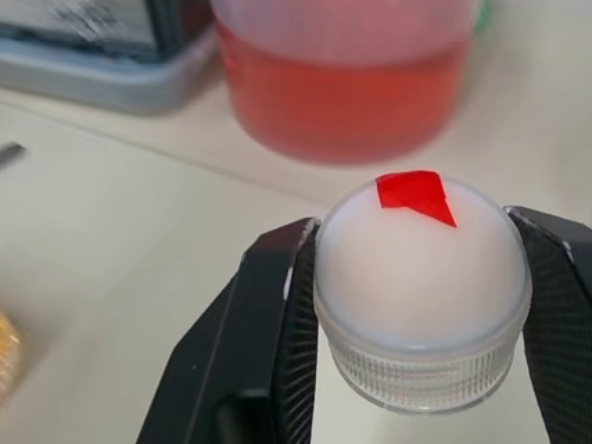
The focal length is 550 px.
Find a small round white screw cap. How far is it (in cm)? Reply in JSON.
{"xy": [419, 287], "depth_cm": 8.0}
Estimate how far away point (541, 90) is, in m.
0.406
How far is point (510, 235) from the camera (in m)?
0.090
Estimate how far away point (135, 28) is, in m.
0.340
